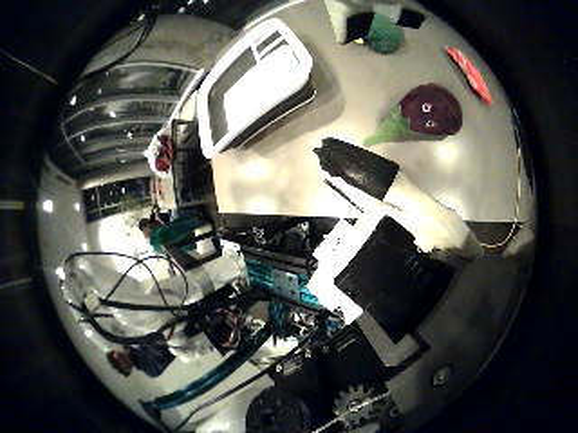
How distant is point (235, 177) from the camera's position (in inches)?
18.82

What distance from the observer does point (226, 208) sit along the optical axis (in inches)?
21.71

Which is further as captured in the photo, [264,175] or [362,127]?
[264,175]

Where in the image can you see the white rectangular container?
[259,82]

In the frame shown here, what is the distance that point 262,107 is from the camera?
206 millimetres

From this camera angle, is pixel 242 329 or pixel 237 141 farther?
pixel 242 329

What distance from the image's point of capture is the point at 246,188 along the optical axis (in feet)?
1.489

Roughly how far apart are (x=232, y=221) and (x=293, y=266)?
5.033 feet

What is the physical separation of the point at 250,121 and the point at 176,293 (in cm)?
44.9

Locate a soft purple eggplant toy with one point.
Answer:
(425, 110)

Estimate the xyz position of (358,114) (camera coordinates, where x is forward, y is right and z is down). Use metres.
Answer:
(0.224, 0.151, -0.207)

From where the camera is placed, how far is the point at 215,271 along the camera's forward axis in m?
0.384

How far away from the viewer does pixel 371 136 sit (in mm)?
220

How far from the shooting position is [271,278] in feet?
1.264

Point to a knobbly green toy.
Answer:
(385, 36)

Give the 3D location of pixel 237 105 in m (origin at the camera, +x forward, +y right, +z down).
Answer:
(0.366, -0.165, -0.364)

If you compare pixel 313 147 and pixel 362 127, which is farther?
pixel 313 147

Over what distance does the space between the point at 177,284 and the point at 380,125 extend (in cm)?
61.4

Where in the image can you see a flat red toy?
[470, 74]

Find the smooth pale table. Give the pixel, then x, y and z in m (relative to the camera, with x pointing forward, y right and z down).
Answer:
(271,175), at (0.383, -0.042, -0.107)

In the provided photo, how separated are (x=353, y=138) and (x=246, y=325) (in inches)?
27.23

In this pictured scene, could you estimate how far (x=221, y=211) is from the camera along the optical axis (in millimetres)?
584
